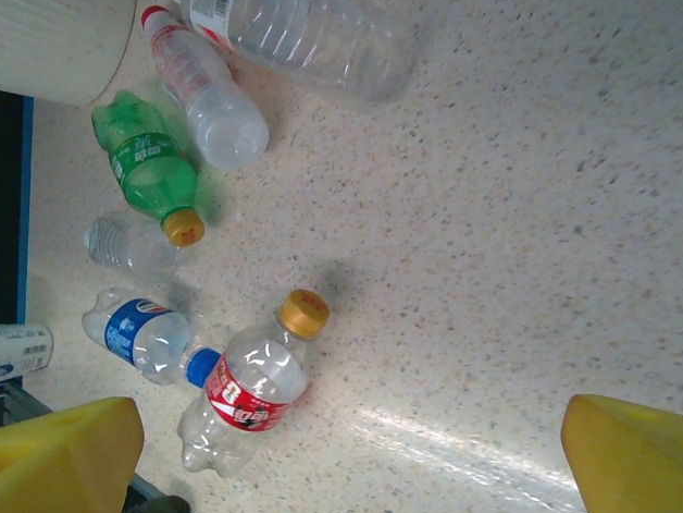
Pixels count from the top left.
| spatial distance pixel <74, 390> to the red-labelled bottle at pixel <250, 393> | 40 cm |
| closer to camera (pixel <22, 223> vs the red-labelled bottle at pixel <250, 393>) | the red-labelled bottle at pixel <250, 393> |
| depth to pixel <165, 165> | 35 cm |
| pixel <92, 96> depth beyond pixel <672, 429> | 42 cm |
| pixel <441, 51> camera range | 25 cm |
